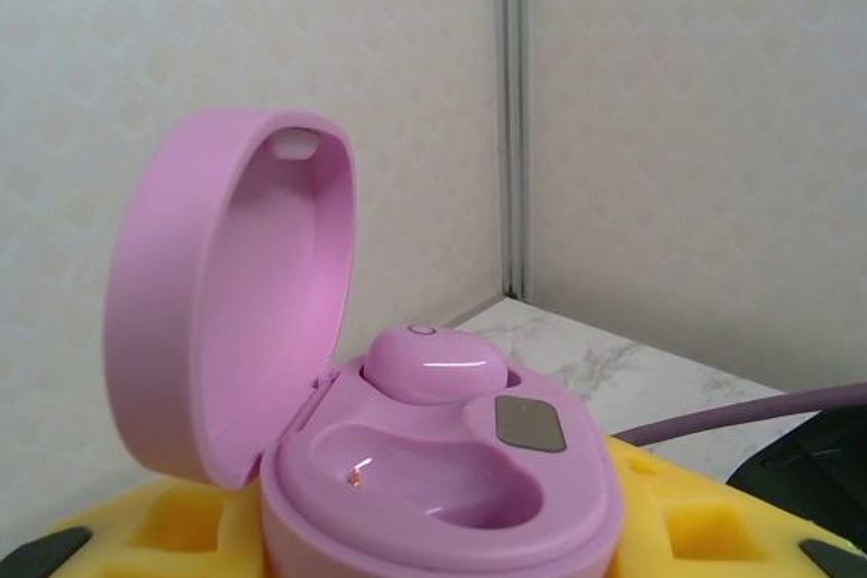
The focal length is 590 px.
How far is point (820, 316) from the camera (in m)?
0.701
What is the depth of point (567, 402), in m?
0.083
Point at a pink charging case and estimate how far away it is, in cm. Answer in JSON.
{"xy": [438, 524], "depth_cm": 5.3}
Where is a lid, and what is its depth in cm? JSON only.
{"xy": [231, 275], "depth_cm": 7.1}
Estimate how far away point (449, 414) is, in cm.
7.7
